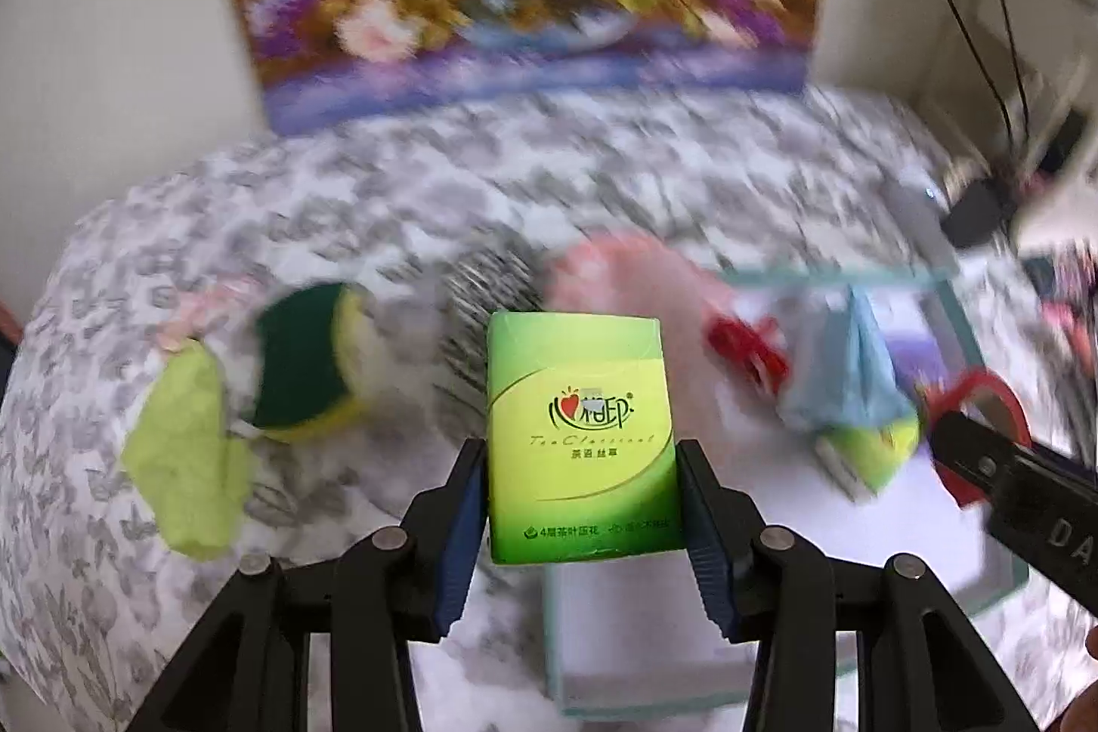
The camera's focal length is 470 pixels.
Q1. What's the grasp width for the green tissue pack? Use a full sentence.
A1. The green tissue pack has a width of 0.045 metres.

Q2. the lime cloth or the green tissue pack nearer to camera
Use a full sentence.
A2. Looking at the lime cloth and the green tissue pack, what sits nearer the lens is the green tissue pack.

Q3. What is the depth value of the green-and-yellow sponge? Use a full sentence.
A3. The scene depth at the green-and-yellow sponge is 0.237 metres.

